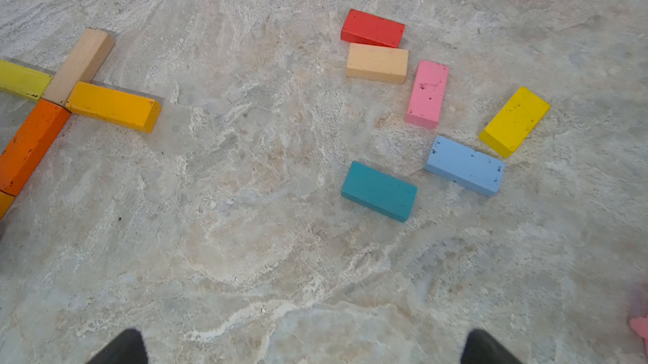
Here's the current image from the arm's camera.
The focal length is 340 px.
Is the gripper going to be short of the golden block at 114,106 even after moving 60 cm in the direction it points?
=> no
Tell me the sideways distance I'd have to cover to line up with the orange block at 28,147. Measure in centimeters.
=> left: 27 cm
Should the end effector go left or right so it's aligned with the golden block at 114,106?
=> left
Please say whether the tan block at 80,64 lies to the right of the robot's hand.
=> no
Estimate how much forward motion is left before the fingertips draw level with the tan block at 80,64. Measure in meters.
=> 0.29 m
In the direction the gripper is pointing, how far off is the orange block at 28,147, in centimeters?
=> 23 cm
